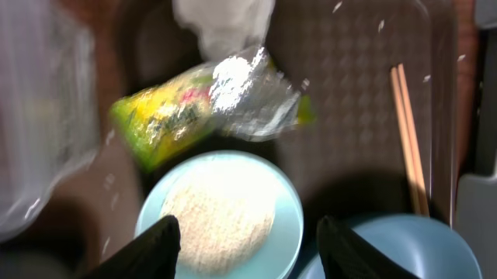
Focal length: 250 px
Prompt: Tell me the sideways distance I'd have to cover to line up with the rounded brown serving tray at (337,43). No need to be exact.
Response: Right 3 inches

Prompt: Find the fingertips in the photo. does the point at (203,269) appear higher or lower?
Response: Lower

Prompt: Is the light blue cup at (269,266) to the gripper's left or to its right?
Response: Right

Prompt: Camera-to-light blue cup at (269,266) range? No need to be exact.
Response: 8 inches

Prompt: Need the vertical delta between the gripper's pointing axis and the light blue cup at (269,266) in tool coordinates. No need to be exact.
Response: Down 4 inches

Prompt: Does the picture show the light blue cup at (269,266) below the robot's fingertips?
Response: Yes

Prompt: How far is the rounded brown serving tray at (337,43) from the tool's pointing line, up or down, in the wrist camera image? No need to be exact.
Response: Up 2 inches

